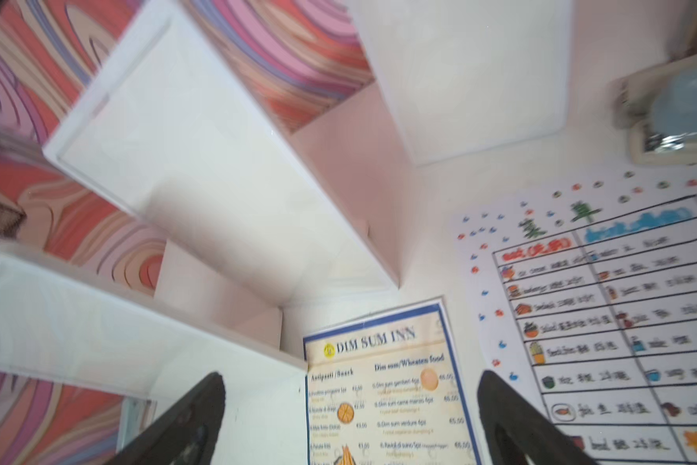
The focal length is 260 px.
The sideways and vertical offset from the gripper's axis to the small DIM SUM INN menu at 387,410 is 3.7 cm to the right and 20.2 cm down.
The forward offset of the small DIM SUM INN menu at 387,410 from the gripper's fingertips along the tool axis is 11.7 cm.
